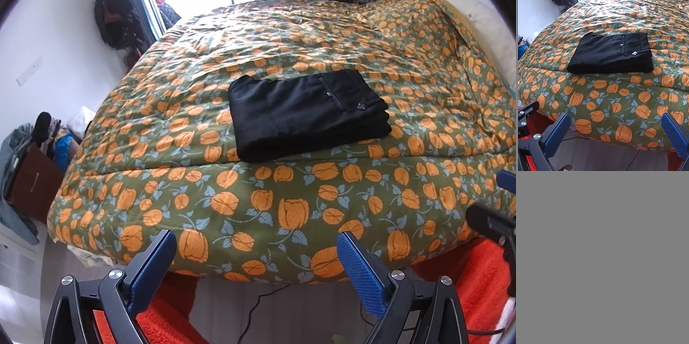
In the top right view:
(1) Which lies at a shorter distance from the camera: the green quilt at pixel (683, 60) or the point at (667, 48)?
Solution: The green quilt at pixel (683, 60), it seems.
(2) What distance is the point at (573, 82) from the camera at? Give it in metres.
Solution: I'd estimate 0.363 m.
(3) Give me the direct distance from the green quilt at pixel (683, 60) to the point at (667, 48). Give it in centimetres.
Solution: Roughly 9.5 cm in a straight line.
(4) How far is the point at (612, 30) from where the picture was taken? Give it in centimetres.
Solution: Roughly 51.3 cm from the viewpoint.
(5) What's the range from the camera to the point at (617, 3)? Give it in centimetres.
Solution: It's 80.1 cm away.
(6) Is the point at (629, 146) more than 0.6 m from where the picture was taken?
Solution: no
